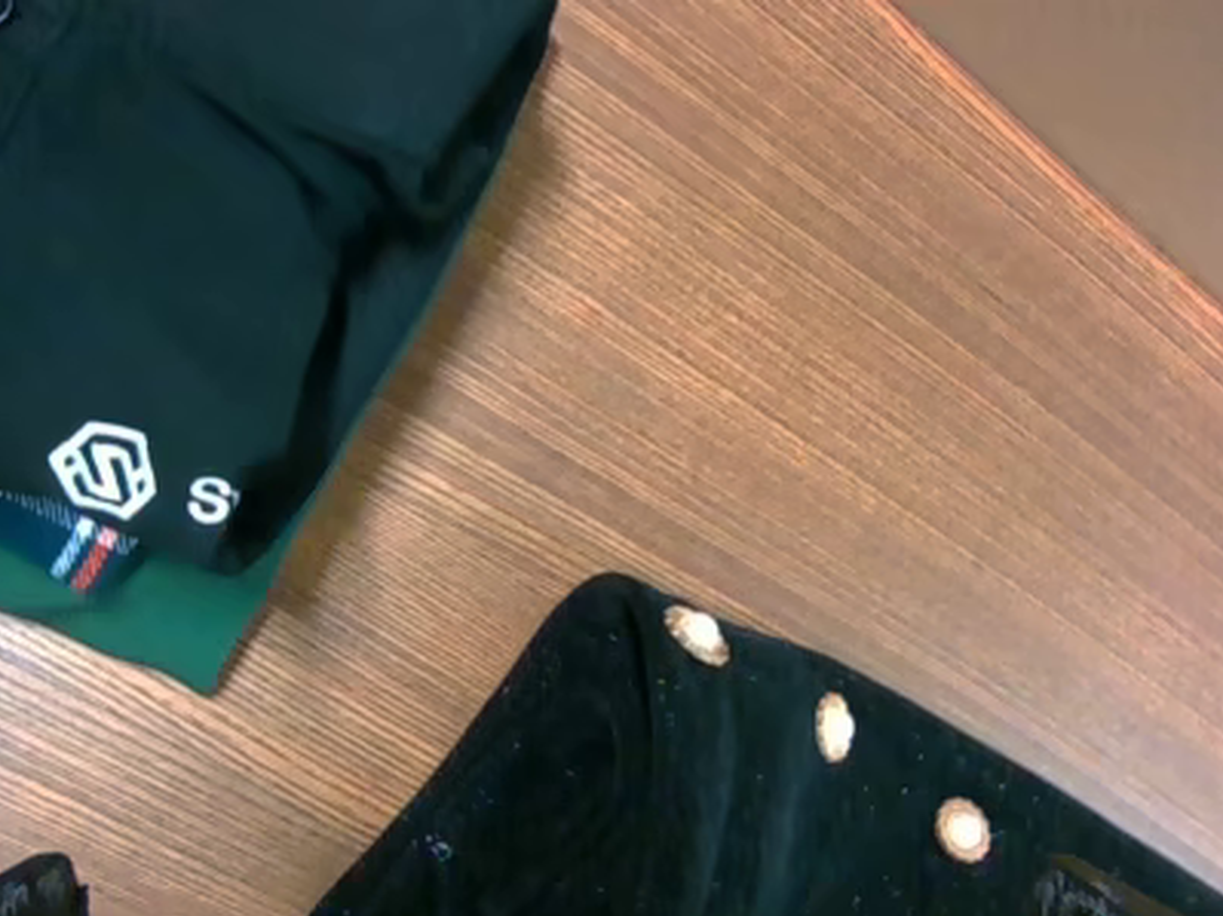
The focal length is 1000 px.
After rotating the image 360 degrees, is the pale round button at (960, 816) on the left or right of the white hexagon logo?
right

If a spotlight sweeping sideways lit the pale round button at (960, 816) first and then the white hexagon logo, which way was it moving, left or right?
left

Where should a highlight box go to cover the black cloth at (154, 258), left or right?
left

